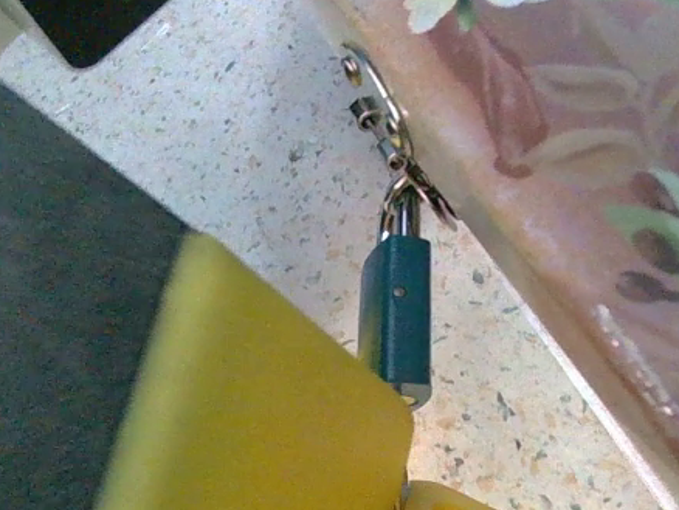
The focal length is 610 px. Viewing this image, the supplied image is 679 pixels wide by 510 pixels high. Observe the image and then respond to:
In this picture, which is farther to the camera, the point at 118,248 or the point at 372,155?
the point at 372,155

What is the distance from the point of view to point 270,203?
200 millimetres

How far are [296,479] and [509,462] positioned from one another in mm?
84

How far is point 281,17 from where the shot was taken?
0.247m

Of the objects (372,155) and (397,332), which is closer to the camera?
(397,332)

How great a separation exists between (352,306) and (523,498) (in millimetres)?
67

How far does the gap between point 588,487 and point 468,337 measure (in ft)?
0.144

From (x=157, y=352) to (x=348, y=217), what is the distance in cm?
13.6

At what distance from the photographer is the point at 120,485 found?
4.7 cm

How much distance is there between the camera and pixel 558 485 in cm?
12.1

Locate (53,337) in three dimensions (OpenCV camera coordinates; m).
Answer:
(-0.021, 0.006, 0.046)

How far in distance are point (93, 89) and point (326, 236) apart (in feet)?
0.534

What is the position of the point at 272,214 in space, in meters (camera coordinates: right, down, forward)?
(-0.021, -0.013, 0.197)

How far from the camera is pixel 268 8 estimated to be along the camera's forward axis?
0.254 m

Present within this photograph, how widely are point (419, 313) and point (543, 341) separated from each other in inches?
2.22

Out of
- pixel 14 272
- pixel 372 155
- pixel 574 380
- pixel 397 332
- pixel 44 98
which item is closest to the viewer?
pixel 14 272

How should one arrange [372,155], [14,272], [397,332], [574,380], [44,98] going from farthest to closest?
[44,98]
[372,155]
[574,380]
[397,332]
[14,272]

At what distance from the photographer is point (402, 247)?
95 mm

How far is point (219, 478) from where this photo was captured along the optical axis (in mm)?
52

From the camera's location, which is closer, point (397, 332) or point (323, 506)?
point (323, 506)

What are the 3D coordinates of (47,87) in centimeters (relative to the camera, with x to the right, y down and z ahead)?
(-13.9, -8.0, 30.7)

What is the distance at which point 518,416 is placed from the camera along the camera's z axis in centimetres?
13.2

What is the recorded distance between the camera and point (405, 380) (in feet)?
0.298
